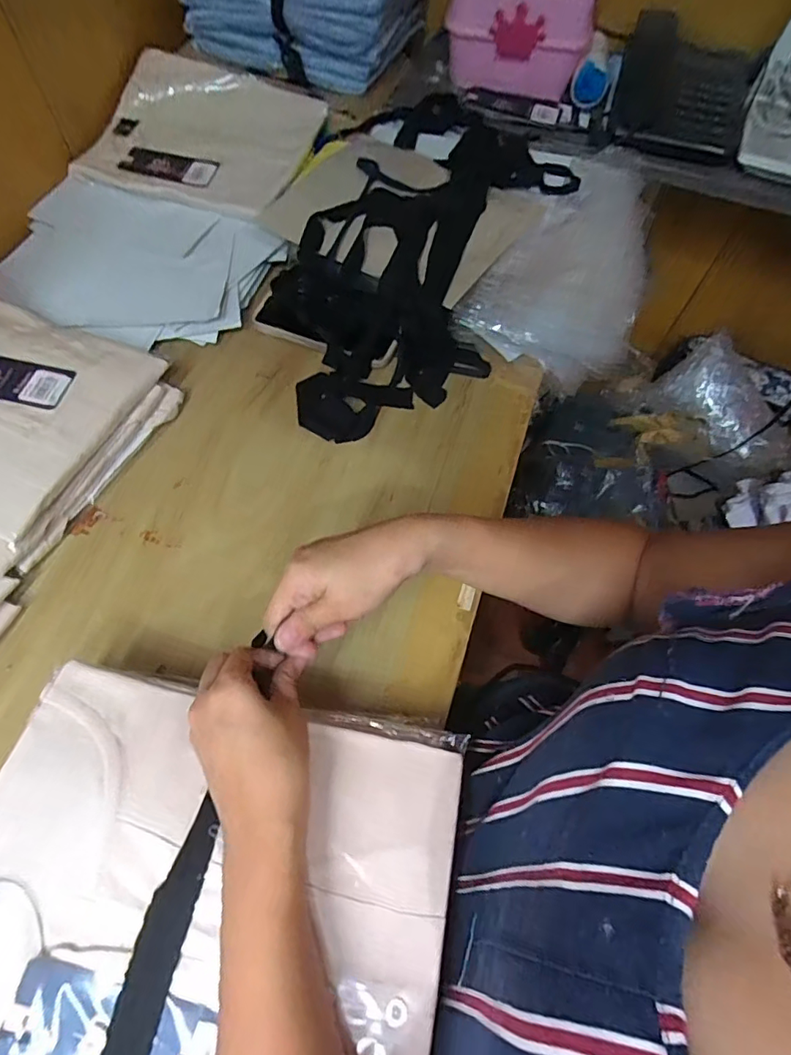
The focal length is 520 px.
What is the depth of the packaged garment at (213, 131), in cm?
62.8
